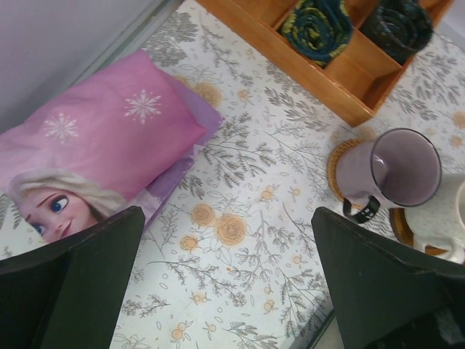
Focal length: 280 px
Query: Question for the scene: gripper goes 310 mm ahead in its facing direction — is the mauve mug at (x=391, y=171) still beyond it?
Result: no
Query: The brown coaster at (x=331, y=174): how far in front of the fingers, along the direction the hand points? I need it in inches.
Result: 6.8 in
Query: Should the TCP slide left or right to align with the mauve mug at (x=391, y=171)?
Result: right
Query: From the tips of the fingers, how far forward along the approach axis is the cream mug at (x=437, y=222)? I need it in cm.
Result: 8.8 cm
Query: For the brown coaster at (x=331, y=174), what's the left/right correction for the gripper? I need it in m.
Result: right by 0.139 m
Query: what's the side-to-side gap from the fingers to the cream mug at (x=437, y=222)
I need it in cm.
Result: right by 24.1 cm
